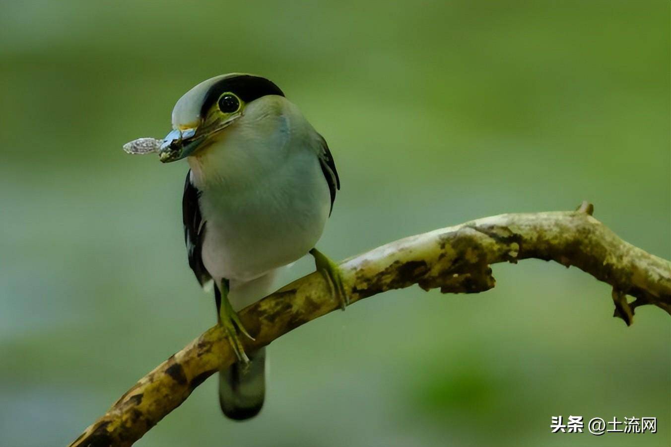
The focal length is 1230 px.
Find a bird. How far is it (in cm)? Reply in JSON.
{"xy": [249, 207], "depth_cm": 51.0}
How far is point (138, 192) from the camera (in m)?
0.685
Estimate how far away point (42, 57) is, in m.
0.728
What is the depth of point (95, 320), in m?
0.680
